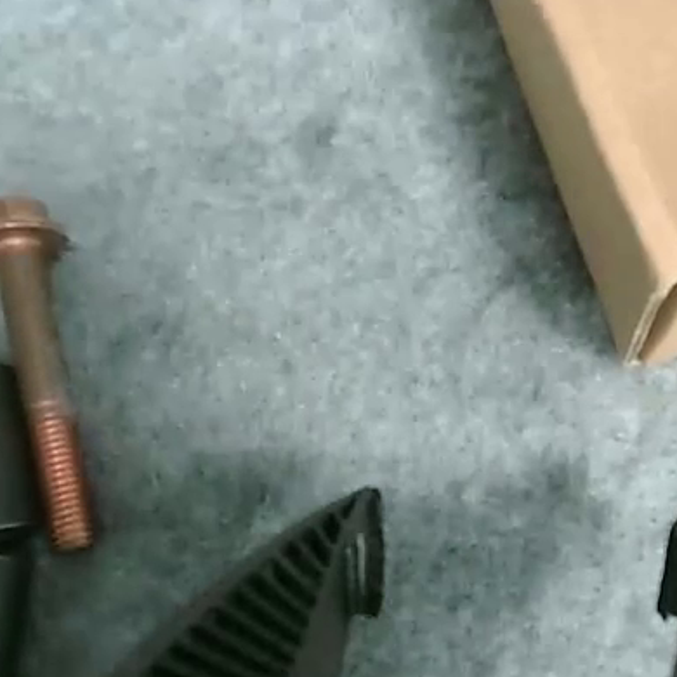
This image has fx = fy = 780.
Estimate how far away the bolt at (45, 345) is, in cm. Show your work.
Real span ≈ 5.9 cm
Edge pixels: (0, 198), (88, 482)
Span in pixels = √((88 − 0)² + (482 − 198)²) = 297 px
Distance = focal length × real span / span in pixels = 780 × 5.9 / 297 = 15.5 cm
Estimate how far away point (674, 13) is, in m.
0.169
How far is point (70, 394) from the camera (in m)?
0.155
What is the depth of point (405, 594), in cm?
14.0
